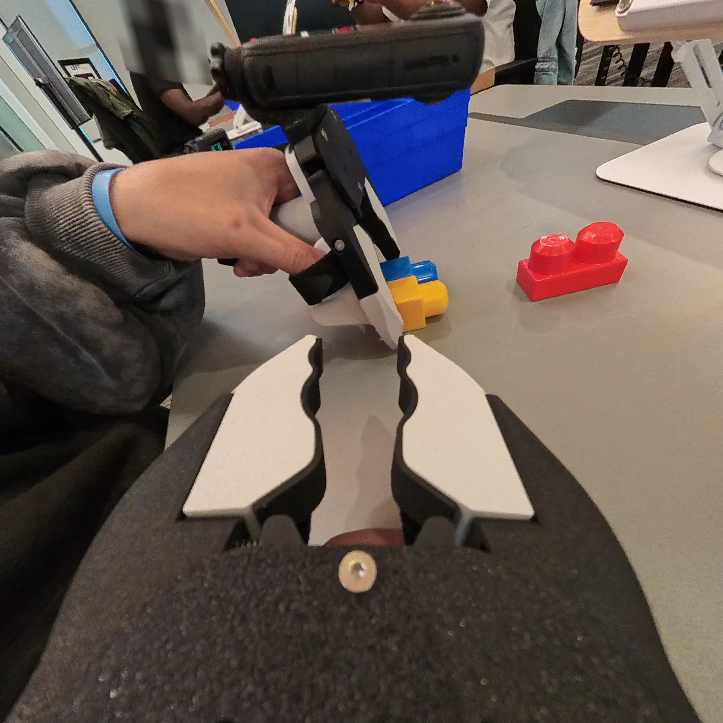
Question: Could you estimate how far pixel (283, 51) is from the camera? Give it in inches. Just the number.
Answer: 5.4

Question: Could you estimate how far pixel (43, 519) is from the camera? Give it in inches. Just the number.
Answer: 7.7

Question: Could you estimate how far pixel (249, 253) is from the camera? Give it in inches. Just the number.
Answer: 7.5

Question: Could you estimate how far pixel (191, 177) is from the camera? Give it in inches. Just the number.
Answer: 7.0

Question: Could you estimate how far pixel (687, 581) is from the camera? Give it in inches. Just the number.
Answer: 4.7

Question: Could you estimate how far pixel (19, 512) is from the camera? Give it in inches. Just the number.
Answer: 7.5

